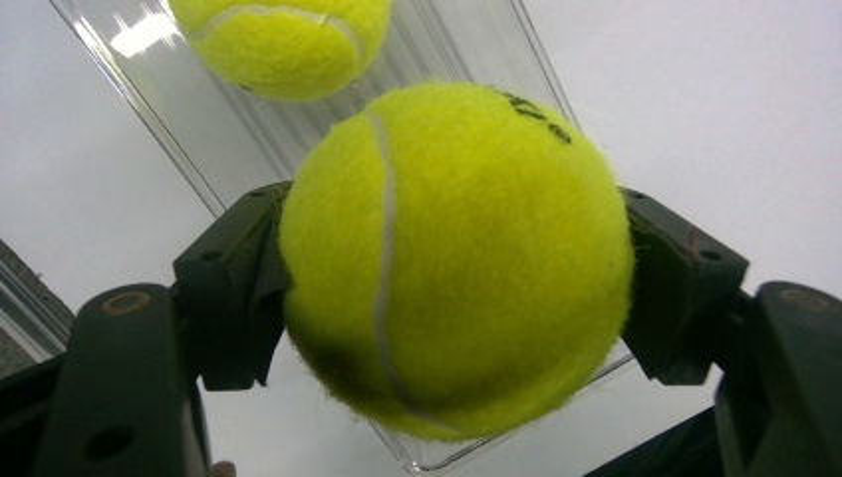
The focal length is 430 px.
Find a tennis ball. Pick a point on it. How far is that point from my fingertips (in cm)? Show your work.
Where the fingertips would meet: at (440, 220), depth ~ 10.8 cm
Tennis ball: at (453, 245), depth ~ 6.6 cm
Ahead = object depth - fingertip depth = 6.6 - 10.8 = -4.2 cm
Right of the fingertips ~ 0.0 cm
Down from the fingertips ~ 0.6 cm
Total distance = sqrt(ahead**2 + right**2 + down**2) = sqrt((-4.2)**2 + 0.0**2 + 0.6**2) = 4.2 cm
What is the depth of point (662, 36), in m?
0.188
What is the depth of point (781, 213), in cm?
21.7
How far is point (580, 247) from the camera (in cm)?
6.9
